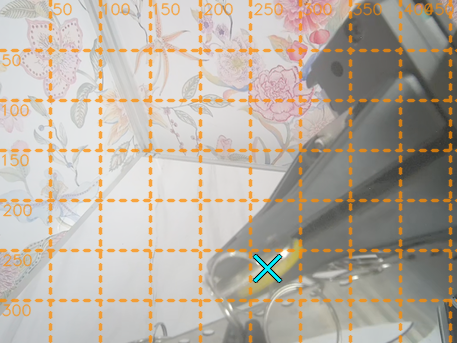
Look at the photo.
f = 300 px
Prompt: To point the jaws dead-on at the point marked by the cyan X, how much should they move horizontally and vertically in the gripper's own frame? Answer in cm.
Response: right: 0.7 and up: 3.0

